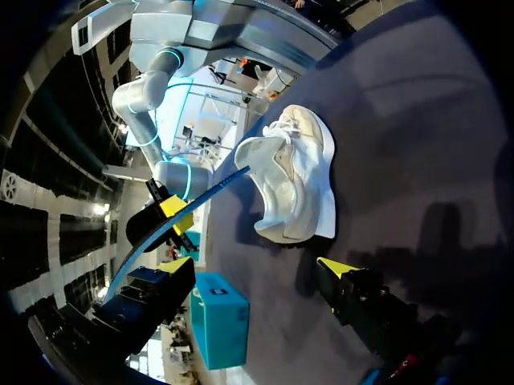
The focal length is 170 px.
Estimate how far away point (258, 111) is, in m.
2.638
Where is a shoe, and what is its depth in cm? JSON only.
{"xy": [293, 184], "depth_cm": 22.8}
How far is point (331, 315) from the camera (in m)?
0.208
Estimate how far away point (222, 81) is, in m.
2.494
